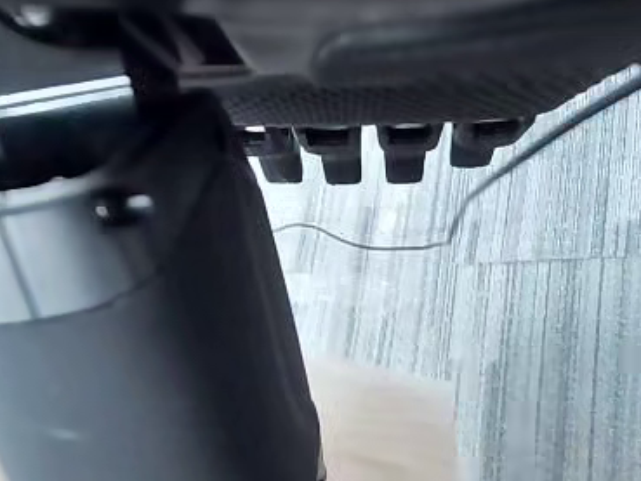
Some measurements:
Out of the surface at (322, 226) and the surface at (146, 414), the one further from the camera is the surface at (322, 226).
